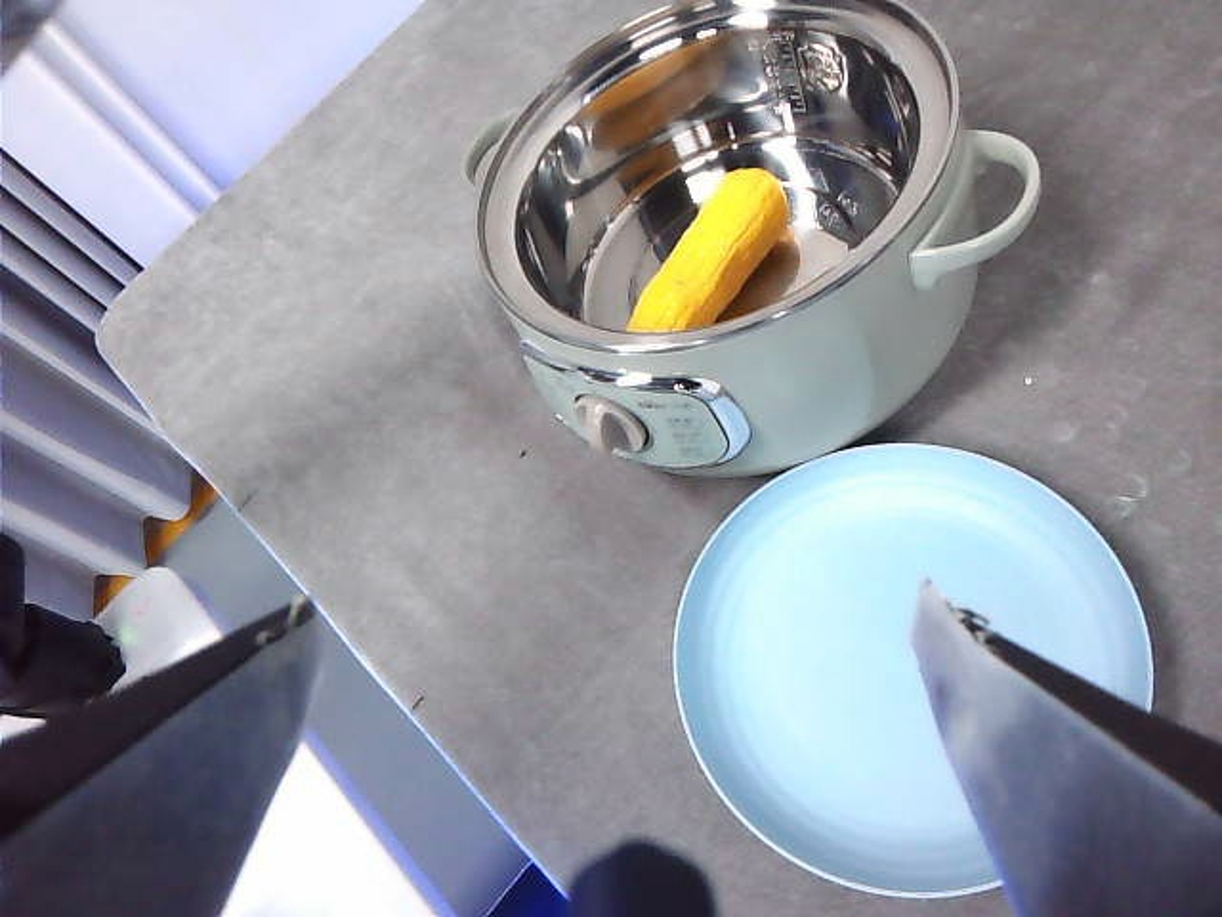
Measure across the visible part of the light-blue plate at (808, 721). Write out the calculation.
Real span ≈ 20.0 cm
Edge pixels: (750, 828), (1046, 488)
Span in pixels = √((1046 - 750)² + (828 - 488)²) = 451 px
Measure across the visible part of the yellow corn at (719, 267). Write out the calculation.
Real span ≈ 4.0 cm
Edge pixels: (680, 238), (741, 284)
Span in pixels = √((741 - 680)² + (284 - 238)²) = 76 px
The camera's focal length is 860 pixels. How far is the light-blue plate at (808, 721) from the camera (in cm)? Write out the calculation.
Depth = focal length · real span / span in pixels = 860 · 20.0 / 451 = 38.1 cm
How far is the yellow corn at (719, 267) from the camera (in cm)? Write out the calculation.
Depth = focal length · real span / span in pixels = 860 · 4.0 / 76 = 45.3 cm
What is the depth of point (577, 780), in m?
0.422
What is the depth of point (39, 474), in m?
1.489
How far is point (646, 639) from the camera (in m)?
0.447
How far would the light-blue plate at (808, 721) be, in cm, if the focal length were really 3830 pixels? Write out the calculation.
Depth = focal length · real span / span in pixels = 3830 · 20.0 / 451 = 169.8 cm
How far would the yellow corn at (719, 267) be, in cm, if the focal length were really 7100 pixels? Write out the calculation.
Depth = focal length · real span / span in pixels = 7100 · 4.0 / 76 = 373.7 cm
